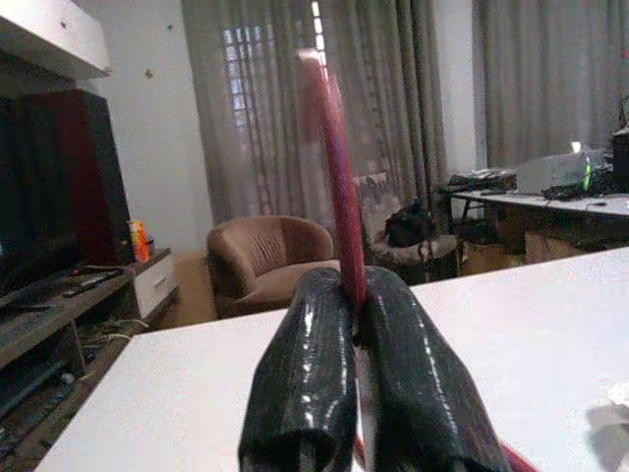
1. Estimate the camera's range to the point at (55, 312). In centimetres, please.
around 131.5cm
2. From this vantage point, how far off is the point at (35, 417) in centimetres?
around 108.1cm
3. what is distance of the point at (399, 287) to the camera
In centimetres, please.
around 8.0cm
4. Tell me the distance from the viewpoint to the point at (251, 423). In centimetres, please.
around 6.5cm
